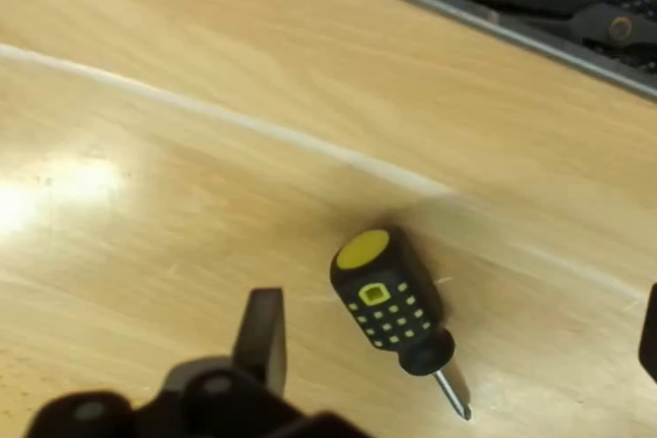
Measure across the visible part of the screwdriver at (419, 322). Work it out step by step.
True size ≈ 2.8 cm
Opposite edges: (379, 348), (443, 308)
Size in the image = √((443 - 379)² + (348 - 308)²) = 75 px
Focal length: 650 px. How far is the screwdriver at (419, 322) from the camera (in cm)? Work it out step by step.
Depth = focal length · true size / size in the image = 650 · 2.8 / 75 = 24.3 cm
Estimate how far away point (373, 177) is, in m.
0.238
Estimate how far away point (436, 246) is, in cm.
25.0
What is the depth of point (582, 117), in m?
0.221
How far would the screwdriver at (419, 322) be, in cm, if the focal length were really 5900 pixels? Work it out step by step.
Depth = focal length · true size / size in the image = 5900 · 2.8 / 75 = 220.3 cm
